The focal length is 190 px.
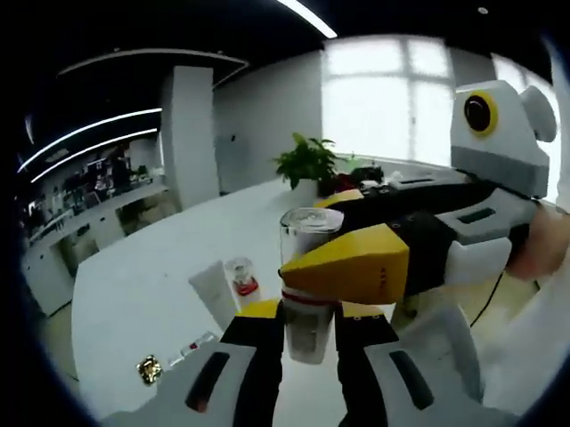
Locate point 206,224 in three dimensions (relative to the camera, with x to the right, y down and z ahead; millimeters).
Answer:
(-462, 24, 812)

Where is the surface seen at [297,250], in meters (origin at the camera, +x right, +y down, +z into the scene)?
(-0.002, 0.013, 0.081)

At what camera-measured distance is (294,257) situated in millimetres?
82

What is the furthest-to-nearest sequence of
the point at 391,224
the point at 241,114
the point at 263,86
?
the point at 241,114, the point at 263,86, the point at 391,224

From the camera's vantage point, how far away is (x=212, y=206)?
1.060 m

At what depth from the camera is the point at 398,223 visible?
0.227ft

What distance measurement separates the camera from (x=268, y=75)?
2234 mm

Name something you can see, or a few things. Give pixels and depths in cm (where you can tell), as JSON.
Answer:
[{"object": "white table", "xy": [134, 285]}, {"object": "white tube", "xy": [214, 292], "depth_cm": 23.4}, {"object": "clear bottle", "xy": [309, 233]}, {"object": "potted plant", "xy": [307, 165], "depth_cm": 93.4}, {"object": "small red-banded jar", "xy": [240, 276], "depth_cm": 27.3}]

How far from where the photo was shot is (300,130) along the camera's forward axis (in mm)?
2350

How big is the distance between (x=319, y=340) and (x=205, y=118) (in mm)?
3061

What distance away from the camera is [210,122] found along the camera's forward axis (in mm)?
2360

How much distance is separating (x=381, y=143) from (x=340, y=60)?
1.232m

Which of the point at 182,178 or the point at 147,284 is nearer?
the point at 147,284

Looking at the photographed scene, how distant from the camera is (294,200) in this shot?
108.7 cm

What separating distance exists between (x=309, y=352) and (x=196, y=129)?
2969 millimetres

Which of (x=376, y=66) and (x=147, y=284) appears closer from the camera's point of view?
(x=147, y=284)

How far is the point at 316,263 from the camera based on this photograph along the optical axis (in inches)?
2.57

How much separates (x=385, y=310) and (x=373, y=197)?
0.361 metres
